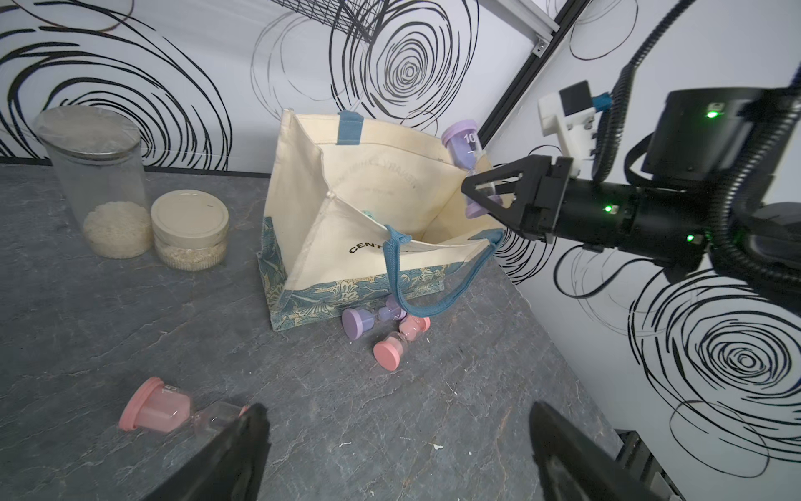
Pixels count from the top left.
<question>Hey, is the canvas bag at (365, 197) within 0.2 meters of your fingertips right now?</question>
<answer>no</answer>
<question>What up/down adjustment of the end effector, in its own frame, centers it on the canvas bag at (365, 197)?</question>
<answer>0.044 meters down</answer>
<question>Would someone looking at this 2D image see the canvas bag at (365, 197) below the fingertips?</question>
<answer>no</answer>
